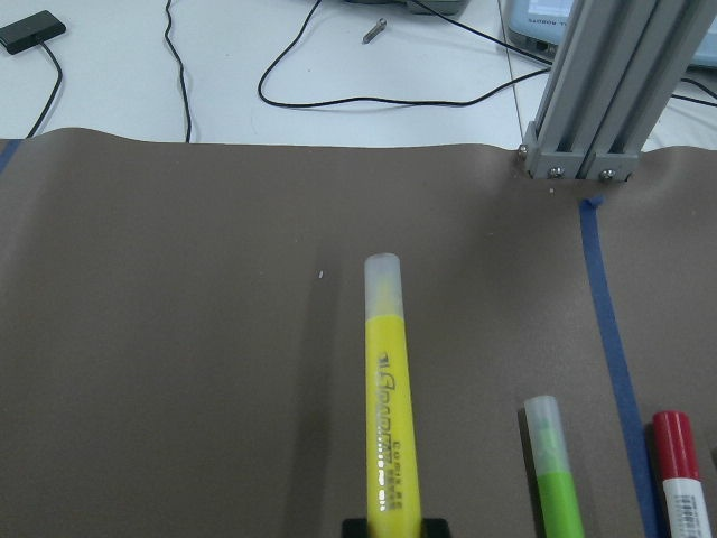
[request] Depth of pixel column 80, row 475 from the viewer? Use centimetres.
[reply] Roughly 24 cm from the viewpoint.
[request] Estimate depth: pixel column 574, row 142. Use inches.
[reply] The camera is 12 in from pixel column 574, row 142.
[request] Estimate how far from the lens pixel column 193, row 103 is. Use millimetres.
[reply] Maybe 570 mm.
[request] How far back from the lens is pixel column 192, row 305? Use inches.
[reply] Estimated at 12 in.
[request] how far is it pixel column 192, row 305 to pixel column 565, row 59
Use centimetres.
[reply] Just about 25 cm.
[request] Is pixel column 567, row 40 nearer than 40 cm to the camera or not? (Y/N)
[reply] Y
